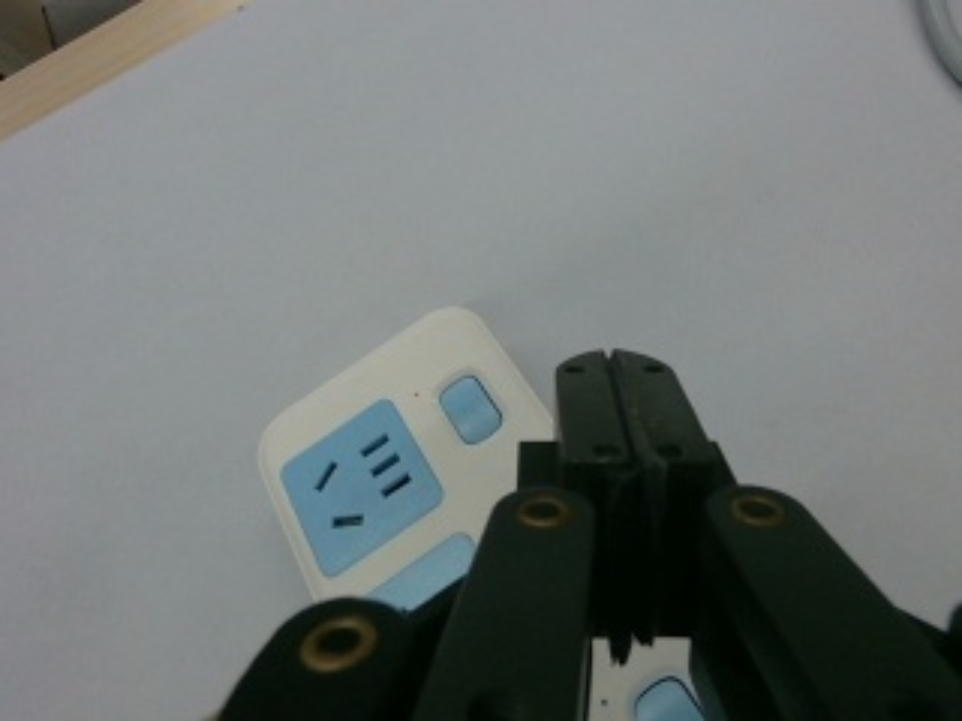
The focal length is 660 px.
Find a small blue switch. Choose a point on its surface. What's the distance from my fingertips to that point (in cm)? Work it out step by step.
Where the fingertips would meet: pixel (612, 404), depth: about 11.4 cm
Small blue switch: pixel (470, 407), depth: about 16.4 cm
Ahead = object depth - fingertip depth = 16.4 - 11.4 = 5.0 cm
Right of the fingertips: about -3.1 cm
Down from the fingertips: about 0.4 cm
Total distance = sqrt(ahead^2 + right^2 + down^2) = sqrt(5.0^2 + (-3.1)^2 + 0.4^2) = 5.9 cm
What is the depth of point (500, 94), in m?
0.252
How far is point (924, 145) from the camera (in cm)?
20.6
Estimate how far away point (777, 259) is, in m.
0.199
